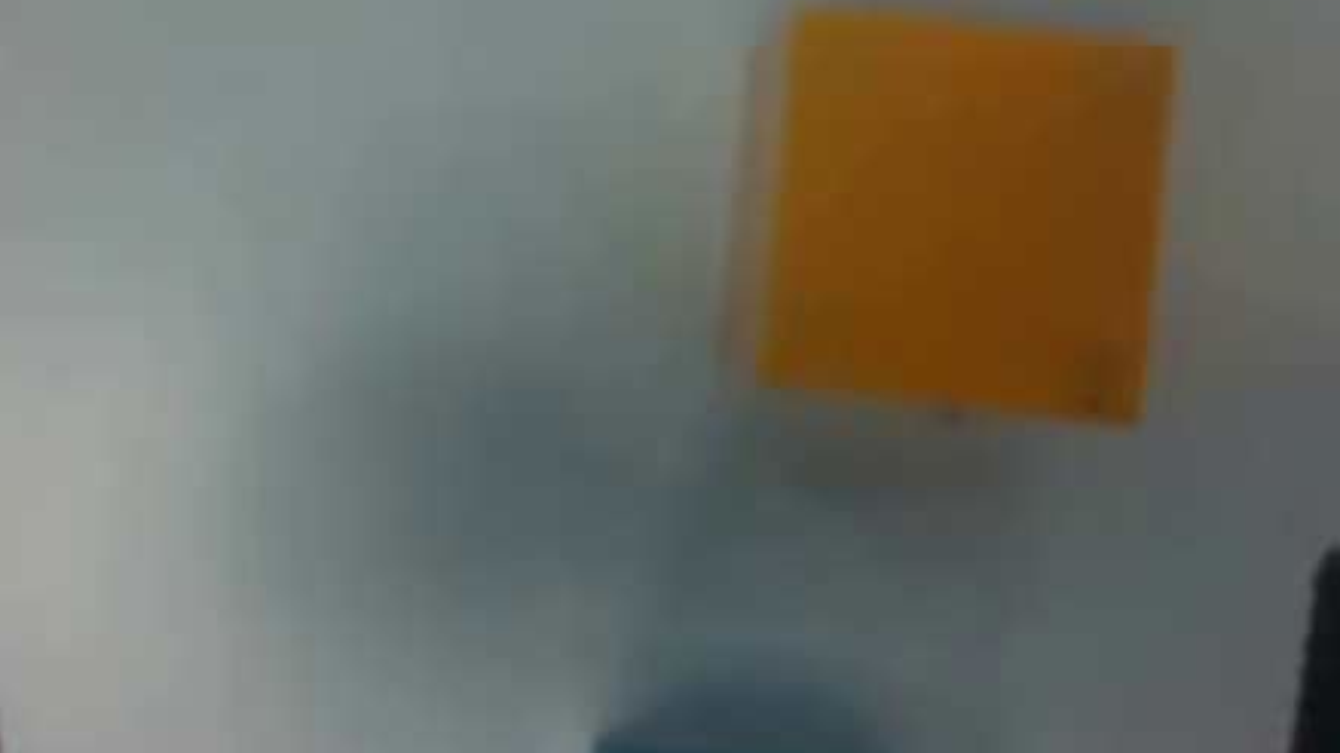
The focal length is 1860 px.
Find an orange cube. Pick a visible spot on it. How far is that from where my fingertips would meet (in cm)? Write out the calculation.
Where the fingertips would meet: pixel (605, 660), depth: about 12.0 cm
Orange cube: pixel (949, 194), depth: about 18.2 cm
Ahead = object depth - fingertip depth = 18.2 - 12.0 = 6.2 cm
Right of the fingertips: about 3.5 cm
Down from the fingertips: about -3.0 cm
Distance = sqrt(ahead^2 + right^2 + down^2) = sqrt(6.2^2 + 3.5^2 + (-3.0)^2) = 7.7 cm
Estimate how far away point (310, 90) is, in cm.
21.8
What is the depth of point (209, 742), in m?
0.21
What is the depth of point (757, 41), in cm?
22.0
